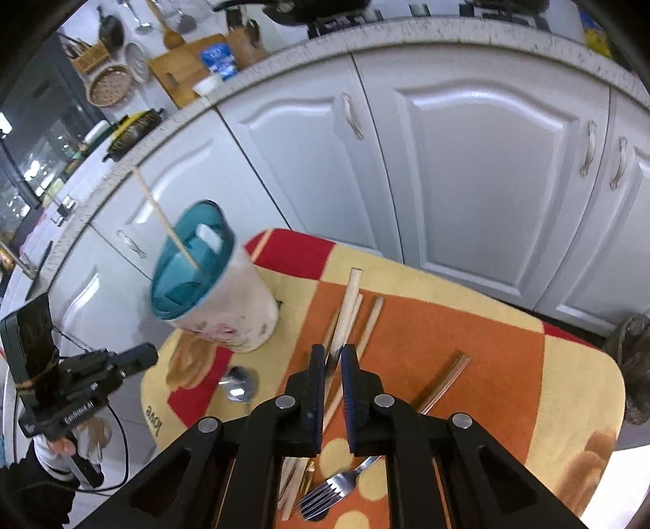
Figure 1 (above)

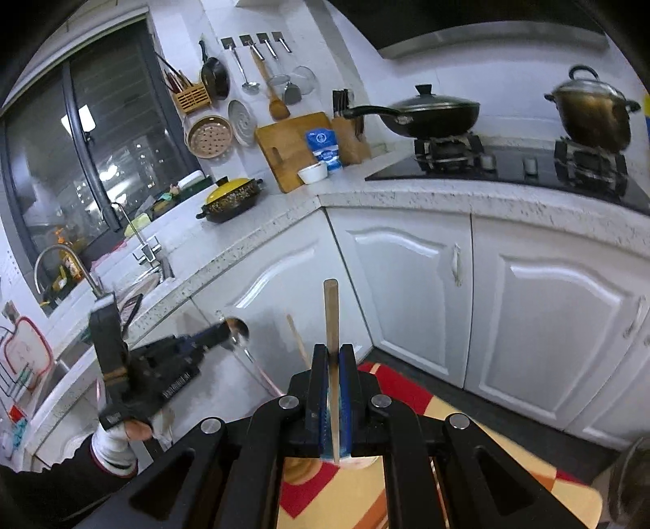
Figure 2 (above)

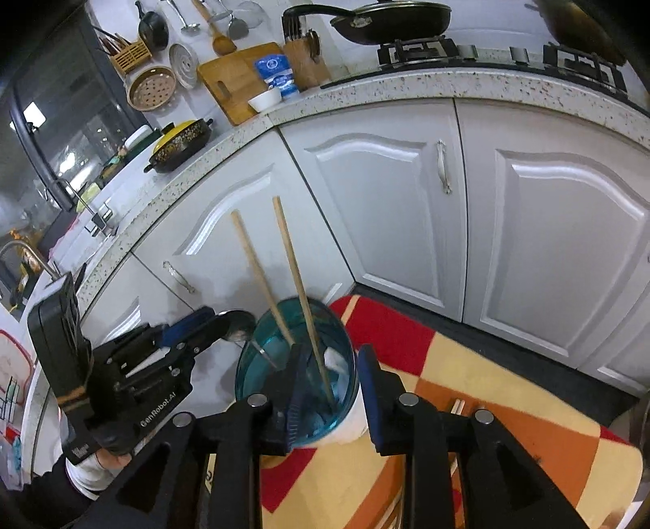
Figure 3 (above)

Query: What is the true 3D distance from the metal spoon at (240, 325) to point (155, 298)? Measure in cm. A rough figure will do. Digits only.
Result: 42
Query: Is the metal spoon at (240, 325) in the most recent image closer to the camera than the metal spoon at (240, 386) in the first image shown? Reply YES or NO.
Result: YES
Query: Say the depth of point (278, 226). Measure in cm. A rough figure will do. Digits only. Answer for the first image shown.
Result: 91
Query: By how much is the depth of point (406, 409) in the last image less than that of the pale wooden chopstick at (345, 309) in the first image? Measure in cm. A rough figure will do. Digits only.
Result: 6
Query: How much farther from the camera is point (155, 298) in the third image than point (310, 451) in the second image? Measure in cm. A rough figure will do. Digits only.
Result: 41
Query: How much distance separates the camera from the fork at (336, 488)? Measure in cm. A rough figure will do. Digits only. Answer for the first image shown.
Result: 17
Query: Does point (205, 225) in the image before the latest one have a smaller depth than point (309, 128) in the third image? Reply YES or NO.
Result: NO
